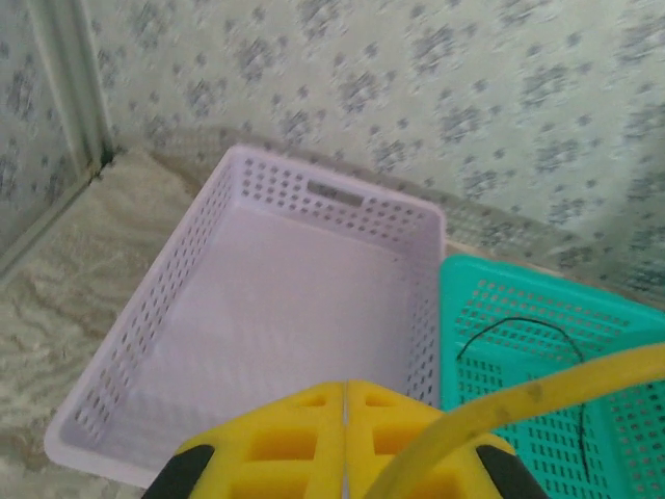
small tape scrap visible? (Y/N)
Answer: N
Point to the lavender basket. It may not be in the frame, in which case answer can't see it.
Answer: [198, 244]
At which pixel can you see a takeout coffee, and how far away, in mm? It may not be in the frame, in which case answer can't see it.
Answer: can't see it
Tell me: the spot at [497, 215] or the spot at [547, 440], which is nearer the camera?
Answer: The spot at [547, 440]
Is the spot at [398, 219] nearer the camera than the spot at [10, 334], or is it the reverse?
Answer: The spot at [10, 334]
